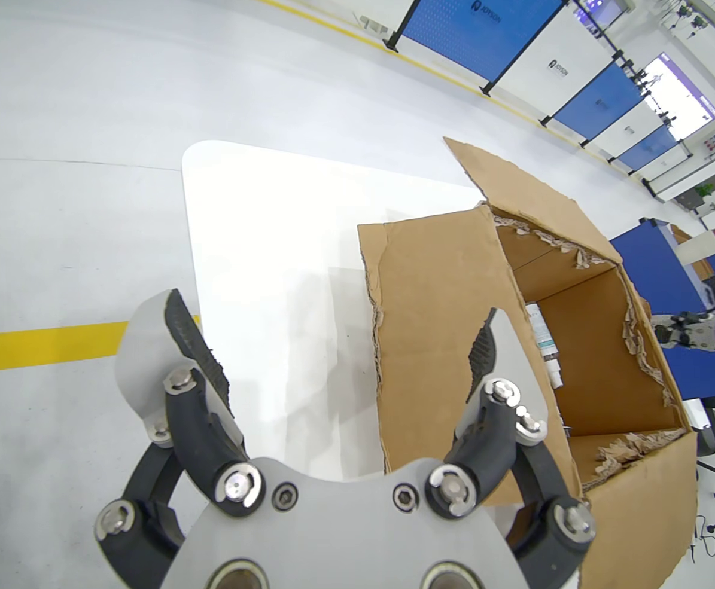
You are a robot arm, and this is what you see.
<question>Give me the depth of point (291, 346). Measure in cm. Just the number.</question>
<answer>28.0</answer>
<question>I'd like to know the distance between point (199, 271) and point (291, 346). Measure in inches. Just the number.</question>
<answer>4.5</answer>
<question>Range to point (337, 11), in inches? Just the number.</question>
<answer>89.9</answer>
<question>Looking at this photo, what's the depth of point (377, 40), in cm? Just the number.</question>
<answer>252.7</answer>
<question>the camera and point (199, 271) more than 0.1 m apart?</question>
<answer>yes</answer>
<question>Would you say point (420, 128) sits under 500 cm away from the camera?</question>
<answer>yes</answer>
